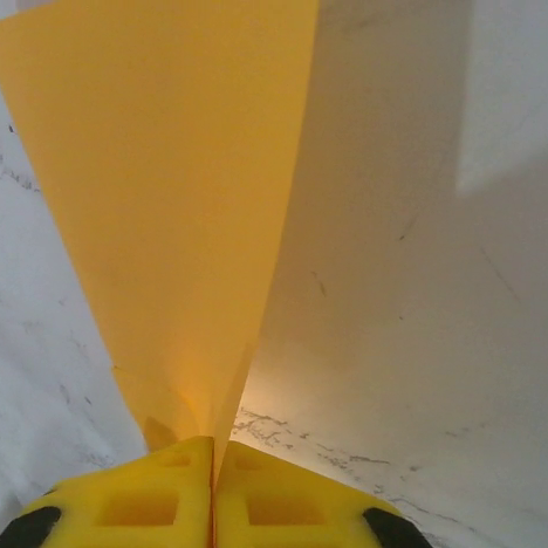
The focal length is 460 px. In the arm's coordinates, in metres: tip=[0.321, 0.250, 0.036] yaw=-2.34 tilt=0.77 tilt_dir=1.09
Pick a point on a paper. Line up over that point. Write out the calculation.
Paper: pixel (158, 110)
Going straight down, the gripper lands at: (284, 395)
Gap right in the image ≈ -0.035 m
Gap up in the image ≈ 0.058 m
Image right, in the arm's axes = (cos(yaw), sin(yaw)) = (cos(-2.34), sin(-2.34)) = (-0.696, -0.718)
Image up, in the arm's axes = (-sin(yaw), cos(yaw)) = (0.718, -0.696)
Move = gap right × image right + gap up × image up = -0.035 × (-0.696, -0.718) + 0.058 × (0.718, -0.696) = (0.066, -0.015) m
Goal = tip + move = (0.321, 0.250) + (0.066, -0.015) = (0.387, 0.235) m
Length of the move = √(0.066² + (-0.015)²) = 0.068 m
Lined up to begin with (within 0.02 m)? 0.068 ≥ 0.02, so no
